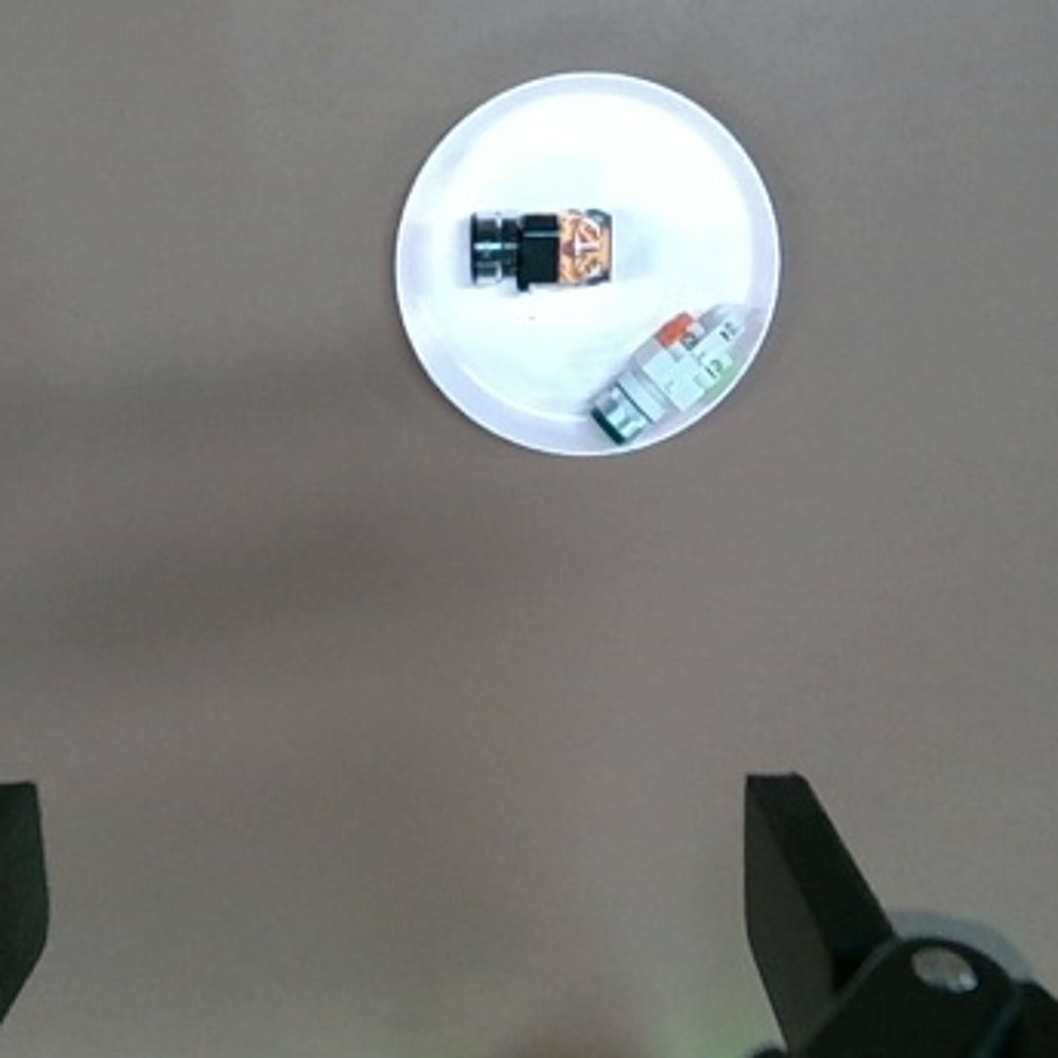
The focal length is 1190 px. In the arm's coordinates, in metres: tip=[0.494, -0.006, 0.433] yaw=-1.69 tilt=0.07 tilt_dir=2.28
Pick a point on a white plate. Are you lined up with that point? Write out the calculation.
White plate: pixel (521, 361)
Spot straight below the gripper: (479, 343)
Offset right in the picture: about 0.021 m
Offset up in the picture: about -0.010 m
Picture right, in the arm's axes = (cos(yaw), sin(yaw)) = (cos(-1.69), sin(-1.69)) = (-0.119, -0.993)
Picture up, in the arm's axes = (-sin(yaw), cos(yaw)) = (0.993, -0.119)
Move = offset right * picture right + offset up * picture up = 0.021 * (-0.119, -0.993) + (-0.010) * (0.993, -0.119) = (-0.012, -0.020) m
Goal = tip + move = (0.494, -0.006) + (-0.012, -0.020) = (0.482, -0.026) m
Length of the move = sqrt((-0.012)^2 + (-0.020)^2) = 0.023 m
Lined up (within 0.02 m)? 0.023 >= 0.02, so no
